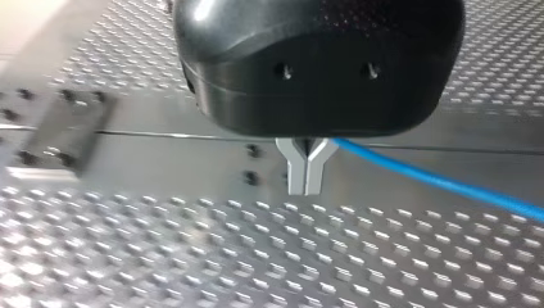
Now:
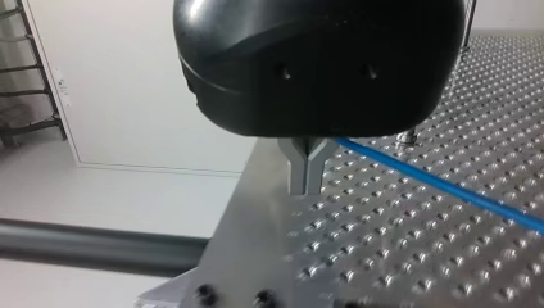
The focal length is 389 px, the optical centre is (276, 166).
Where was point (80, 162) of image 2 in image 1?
out of view
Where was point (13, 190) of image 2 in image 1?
out of view
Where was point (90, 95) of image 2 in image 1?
out of view
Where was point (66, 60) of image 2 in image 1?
out of view
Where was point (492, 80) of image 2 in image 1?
out of view
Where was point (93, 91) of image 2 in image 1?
out of view
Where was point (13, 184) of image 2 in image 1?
out of view
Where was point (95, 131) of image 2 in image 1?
out of view
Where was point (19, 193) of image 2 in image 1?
out of view
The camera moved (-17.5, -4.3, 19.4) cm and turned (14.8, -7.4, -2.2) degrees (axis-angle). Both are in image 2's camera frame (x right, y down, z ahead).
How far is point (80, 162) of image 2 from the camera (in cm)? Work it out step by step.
Match in image 1: out of view, so can't triangulate
Depth ≈ 164.9 cm
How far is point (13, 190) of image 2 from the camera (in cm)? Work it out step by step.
Match in image 1: out of view, so can't triangulate
Depth ≈ 150.7 cm
